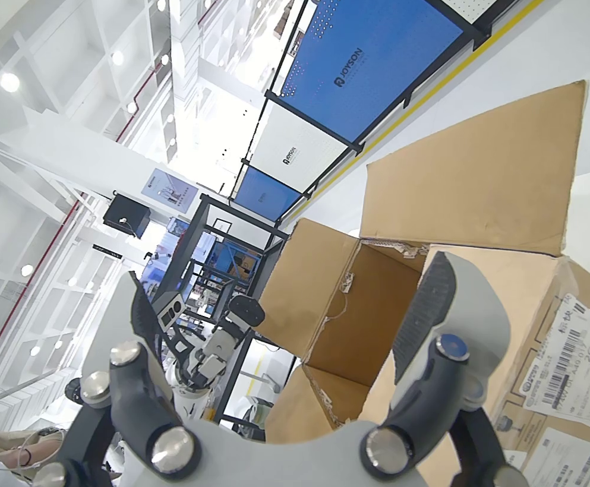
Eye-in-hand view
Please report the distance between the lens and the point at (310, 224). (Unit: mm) Looks like 503 mm.
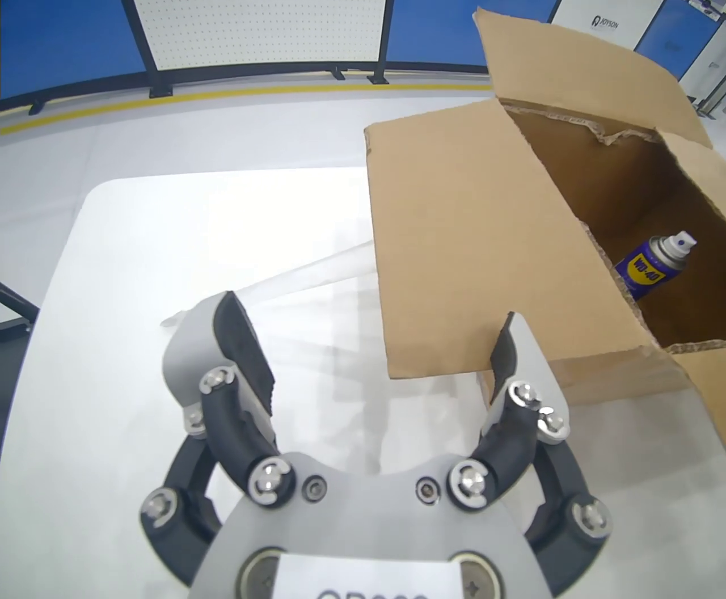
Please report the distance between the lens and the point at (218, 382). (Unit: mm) Looks like 74 mm.
